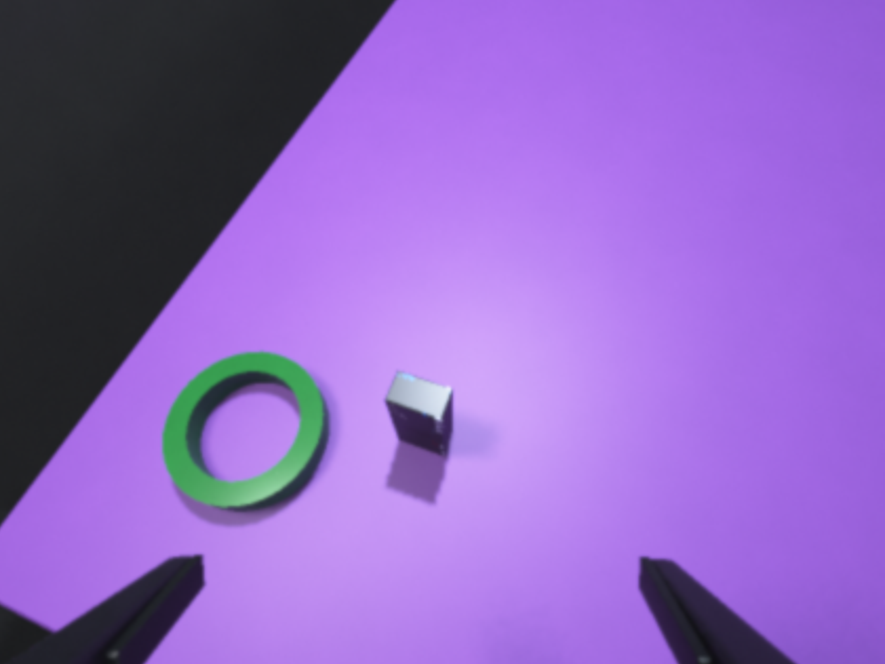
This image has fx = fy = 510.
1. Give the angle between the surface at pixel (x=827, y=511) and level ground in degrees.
0 degrees.
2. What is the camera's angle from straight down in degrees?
27 degrees.
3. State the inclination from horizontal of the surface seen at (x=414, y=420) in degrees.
89 degrees.
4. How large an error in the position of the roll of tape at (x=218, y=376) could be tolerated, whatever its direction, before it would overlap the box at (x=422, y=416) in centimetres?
5 centimetres.
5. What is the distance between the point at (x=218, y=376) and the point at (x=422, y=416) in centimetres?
17 centimetres.
